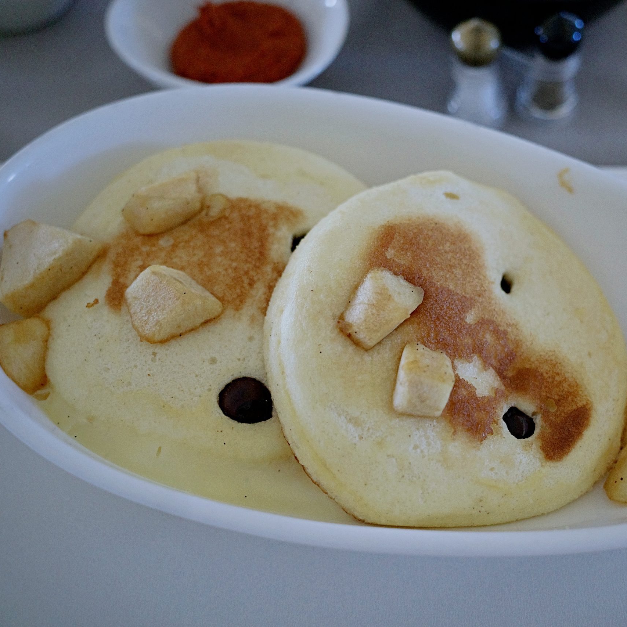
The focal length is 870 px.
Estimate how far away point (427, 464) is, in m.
0.24
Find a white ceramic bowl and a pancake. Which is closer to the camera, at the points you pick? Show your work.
White ceramic bowl: pixel (594, 224), depth ≈ 29.9 cm
Pancake: pixel (485, 350), depth ≈ 25.6 cm
Depths: 25.6 < 29.9
Closer: pancake
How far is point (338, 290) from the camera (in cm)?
25.3
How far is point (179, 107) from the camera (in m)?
0.31
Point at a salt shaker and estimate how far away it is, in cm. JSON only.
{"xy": [477, 74], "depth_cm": 37.6}
